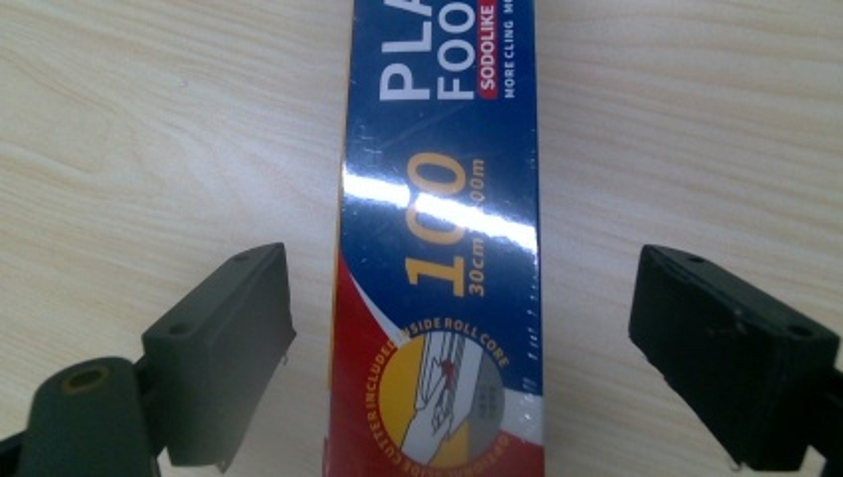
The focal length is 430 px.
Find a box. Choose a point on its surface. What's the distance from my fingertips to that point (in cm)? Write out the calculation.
Where the fingertips would meet: pixel (454, 271), depth: about 11.2 cm
Box: pixel (444, 150), depth: about 11.1 cm
Forward = object depth - fingertip depth = 11.1 - 11.2 = -0.1 cm
Right of the fingertips: about -0.3 cm
Down from the fingertips: about -3.1 cm
Straight-line distance = sqrt(forward^2 + right^2 + down^2) = sqrt((-0.1)^2 + (-0.3)^2 + (-3.1)^2) = 3.1 cm
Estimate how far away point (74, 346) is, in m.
0.164
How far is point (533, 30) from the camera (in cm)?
11.4
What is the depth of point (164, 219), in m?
0.170
